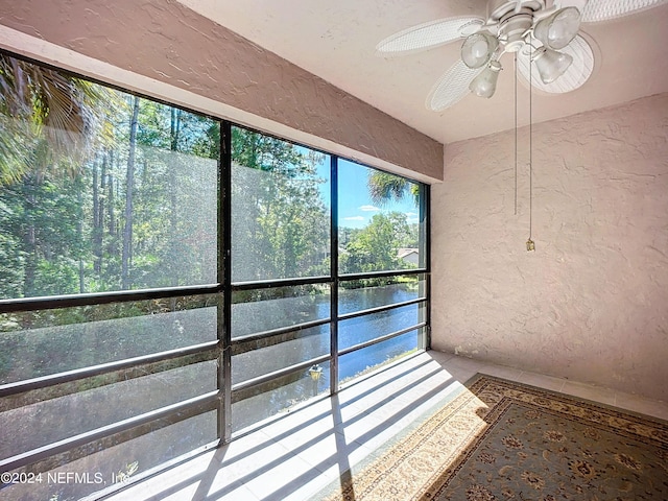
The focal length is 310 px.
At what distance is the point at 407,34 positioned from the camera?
58.2 inches

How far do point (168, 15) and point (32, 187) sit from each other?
1005mm

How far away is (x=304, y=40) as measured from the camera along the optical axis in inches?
69.4

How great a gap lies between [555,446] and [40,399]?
2.80 m

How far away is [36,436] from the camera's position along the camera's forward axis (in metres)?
1.38

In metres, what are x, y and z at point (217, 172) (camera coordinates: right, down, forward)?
(-0.74, -0.49, 1.95)

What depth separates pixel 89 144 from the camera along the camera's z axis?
1482 millimetres

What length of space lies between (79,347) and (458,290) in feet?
11.1

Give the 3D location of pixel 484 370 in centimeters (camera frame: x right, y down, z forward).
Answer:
(153, 121, 312)

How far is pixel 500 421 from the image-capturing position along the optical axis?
7.16 feet

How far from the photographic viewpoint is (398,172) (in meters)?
3.26

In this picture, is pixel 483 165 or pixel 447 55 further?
pixel 483 165

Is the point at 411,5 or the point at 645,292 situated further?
the point at 645,292

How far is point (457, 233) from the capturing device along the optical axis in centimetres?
355

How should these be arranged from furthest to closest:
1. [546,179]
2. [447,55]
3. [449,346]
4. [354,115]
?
1. [449,346]
2. [546,179]
3. [354,115]
4. [447,55]

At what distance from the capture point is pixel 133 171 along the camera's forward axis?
1621mm

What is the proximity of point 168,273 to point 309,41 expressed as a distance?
1.56 meters

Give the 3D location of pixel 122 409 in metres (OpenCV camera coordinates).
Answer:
(-1.10, 0.83, 1.59)

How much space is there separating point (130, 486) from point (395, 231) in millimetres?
2854

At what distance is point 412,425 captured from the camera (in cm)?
214

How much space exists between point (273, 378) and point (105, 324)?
1137 mm

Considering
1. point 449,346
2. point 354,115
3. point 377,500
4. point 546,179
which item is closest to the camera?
point 377,500

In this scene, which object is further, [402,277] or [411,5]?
[402,277]
